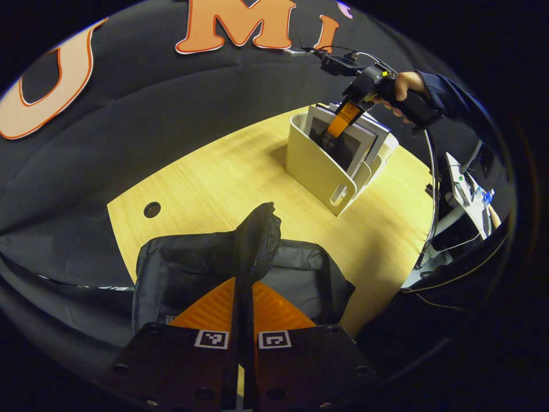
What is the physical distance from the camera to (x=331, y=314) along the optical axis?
0.30m

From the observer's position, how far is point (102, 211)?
1.359 ft

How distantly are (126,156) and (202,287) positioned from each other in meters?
0.43

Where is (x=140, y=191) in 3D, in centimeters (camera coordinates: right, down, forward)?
(-41.4, -5.6, 45.8)

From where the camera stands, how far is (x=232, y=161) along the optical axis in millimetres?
553

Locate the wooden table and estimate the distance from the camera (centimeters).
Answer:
(216, 182), 49.9 centimeters

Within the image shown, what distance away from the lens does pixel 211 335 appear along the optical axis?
59 mm

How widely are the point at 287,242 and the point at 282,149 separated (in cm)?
39.4

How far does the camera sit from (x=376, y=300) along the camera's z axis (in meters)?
0.36

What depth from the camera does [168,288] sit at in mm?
263

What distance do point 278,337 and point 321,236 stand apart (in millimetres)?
395

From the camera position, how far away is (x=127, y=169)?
397 millimetres

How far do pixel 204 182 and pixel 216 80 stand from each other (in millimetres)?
343

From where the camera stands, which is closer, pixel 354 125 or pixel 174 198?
pixel 354 125

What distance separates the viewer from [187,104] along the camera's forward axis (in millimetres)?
374

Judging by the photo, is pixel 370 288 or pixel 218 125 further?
pixel 218 125

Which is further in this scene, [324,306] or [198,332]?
[324,306]

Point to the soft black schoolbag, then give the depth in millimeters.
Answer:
[193,269], 300 millimeters

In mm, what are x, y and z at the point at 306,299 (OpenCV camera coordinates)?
(74, 212, 325)
